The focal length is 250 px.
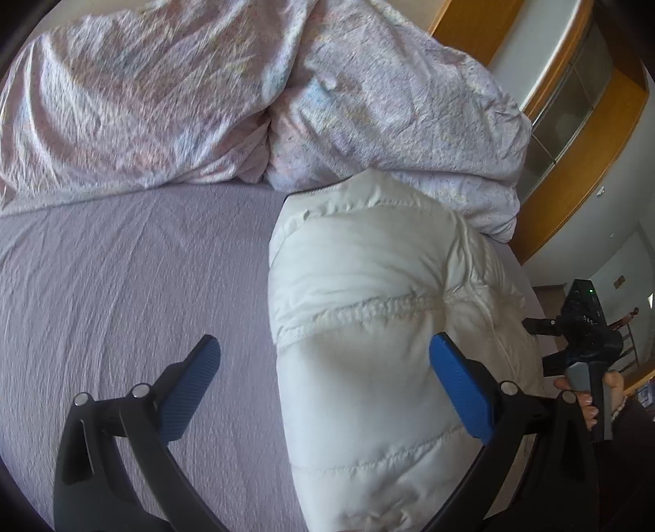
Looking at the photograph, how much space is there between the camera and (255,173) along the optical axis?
0.315 metres

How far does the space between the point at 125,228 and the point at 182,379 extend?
246 mm

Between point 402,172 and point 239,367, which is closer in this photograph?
point 239,367

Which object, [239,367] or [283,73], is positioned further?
[283,73]

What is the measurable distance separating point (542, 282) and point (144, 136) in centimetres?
269.0

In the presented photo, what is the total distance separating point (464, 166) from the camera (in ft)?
1.153

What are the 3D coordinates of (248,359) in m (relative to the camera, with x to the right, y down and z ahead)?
(-0.066, 0.078, 0.196)

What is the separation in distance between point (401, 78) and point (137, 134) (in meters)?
0.349

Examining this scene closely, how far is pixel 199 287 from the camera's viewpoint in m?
0.217

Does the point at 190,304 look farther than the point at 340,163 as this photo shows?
No

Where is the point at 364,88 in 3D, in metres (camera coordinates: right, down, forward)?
(0.053, -0.251, 0.283)

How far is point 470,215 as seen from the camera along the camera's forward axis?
422 millimetres

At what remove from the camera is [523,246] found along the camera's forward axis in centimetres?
121.6

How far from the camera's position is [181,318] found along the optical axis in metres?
0.194

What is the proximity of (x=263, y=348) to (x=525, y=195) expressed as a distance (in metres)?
1.653

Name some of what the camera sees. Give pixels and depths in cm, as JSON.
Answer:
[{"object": "lilac bed sheet", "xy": [122, 287], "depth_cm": 18.3}]

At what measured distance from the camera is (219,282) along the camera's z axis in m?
0.228

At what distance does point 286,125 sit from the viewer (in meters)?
0.283
